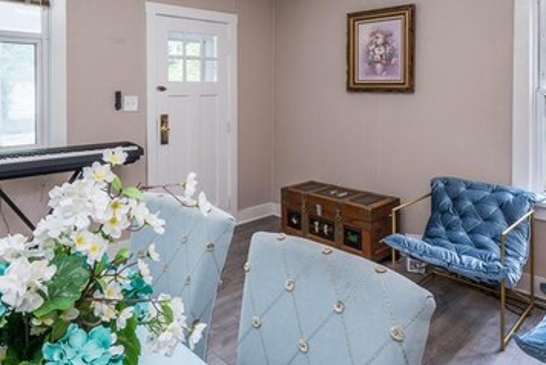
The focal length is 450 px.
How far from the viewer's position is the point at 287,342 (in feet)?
3.74

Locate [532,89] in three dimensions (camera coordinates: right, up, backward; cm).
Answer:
(170, 63, -318)

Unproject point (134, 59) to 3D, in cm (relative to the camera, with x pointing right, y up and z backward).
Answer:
(-116, 103, -357)

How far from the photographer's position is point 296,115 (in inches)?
183

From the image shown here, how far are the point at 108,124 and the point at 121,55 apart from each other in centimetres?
58

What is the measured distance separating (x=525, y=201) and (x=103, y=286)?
297 centimetres

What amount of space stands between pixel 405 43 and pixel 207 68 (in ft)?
5.76

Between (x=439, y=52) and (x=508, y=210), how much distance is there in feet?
4.22

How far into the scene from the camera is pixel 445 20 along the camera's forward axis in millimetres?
3503

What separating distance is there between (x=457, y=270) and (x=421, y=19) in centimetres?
199

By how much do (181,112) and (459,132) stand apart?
2.28m

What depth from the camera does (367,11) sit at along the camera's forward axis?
392 centimetres

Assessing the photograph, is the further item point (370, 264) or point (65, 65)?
point (65, 65)

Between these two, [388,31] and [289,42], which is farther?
[289,42]

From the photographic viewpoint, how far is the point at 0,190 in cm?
270

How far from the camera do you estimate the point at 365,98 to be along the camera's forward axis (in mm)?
4067

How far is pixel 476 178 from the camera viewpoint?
11.4 feet

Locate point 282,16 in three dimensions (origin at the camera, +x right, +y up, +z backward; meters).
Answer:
(0.09, 1.75, -4.64)

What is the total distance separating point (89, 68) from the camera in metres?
3.29

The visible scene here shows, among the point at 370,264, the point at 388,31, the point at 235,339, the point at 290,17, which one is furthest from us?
the point at 290,17

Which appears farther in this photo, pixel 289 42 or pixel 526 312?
pixel 289 42

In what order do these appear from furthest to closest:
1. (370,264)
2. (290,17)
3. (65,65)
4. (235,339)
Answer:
(290,17), (65,65), (235,339), (370,264)

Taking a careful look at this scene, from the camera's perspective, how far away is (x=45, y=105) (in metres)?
3.13
